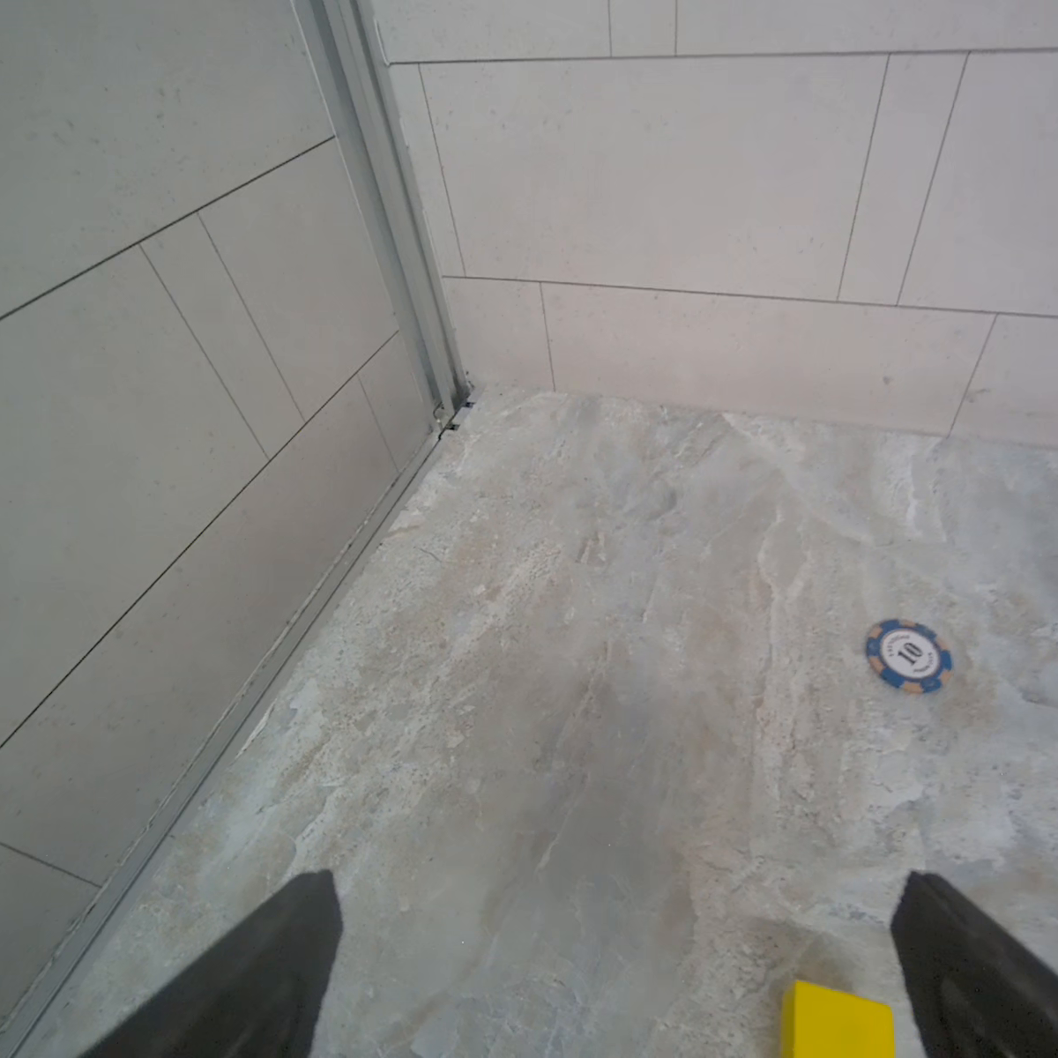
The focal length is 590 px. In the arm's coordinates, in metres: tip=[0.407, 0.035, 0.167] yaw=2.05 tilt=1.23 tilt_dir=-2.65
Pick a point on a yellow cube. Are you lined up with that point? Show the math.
Yellow cube: pixel (836, 1021)
Spot straight below the gripper: (633, 1054)
Gap right in the picture ≈ 0.065 m
Gap up in the picture ≈ 0.003 m
Picture right, in the arm's axes = (cos(yaw), sin(yaw)) = (cos(2.05), sin(2.05)) = (-0.461, 0.887)
Picture up, in the arm's axes = (-sin(yaw), cos(yaw)) = (-0.887, -0.461)
Move = gap right × picture right + gap up × picture up = 0.065 × (-0.461, 0.887) + 0.003 × (-0.887, -0.461) = (-0.033, 0.056) m
New position = tip + move = (0.407, 0.035) + (-0.033, 0.056) = (0.374, 0.091) m
Distance to move = √((-0.033)² + 0.056²) = 0.065 m
Lined up (within 0.02 m)? 0.065 ≥ 0.02, so no
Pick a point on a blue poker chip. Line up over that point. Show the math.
Blue poker chip: pixel (909, 655)
Spot straight below the gripper: (633, 1054)
Gap right in the picture ≈ 0.145 m
Gap up in the picture ≈ 0.147 m
Picture right, in the arm's axes = (cos(yaw), sin(yaw)) = (cos(2.05), sin(2.05)) = (-0.461, 0.887)
Picture up, in the arm's axes = (-sin(yaw), cos(yaw)) = (-0.887, -0.461)
Move = gap right × picture right + gap up × picture up = 0.145 × (-0.461, 0.887) + 0.147 × (-0.887, -0.461) = (-0.197, 0.061) m
New position = tip + move = (0.407, 0.035) + (-0.197, 0.061) = (0.210, 0.096) m
Distance to move = √((-0.197)² + 0.061²) = 0.206 m
Lined up before the move (within 0.02 m)? 0.206 ≥ 0.02, so no
